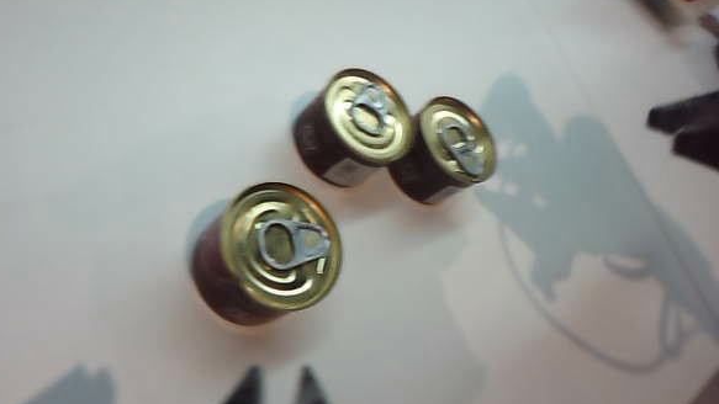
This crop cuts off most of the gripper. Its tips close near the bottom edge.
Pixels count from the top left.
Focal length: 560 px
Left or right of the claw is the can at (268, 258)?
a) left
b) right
a
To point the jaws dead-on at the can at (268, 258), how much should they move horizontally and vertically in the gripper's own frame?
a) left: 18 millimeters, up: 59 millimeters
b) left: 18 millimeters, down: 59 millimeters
b
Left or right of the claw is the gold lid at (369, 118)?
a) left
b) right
b
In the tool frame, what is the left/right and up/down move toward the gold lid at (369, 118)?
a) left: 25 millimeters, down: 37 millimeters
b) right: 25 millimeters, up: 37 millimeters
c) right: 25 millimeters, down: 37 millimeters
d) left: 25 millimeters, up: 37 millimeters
c
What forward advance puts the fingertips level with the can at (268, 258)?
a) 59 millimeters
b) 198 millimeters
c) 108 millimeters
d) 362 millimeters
c
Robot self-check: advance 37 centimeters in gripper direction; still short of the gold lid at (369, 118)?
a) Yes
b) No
b
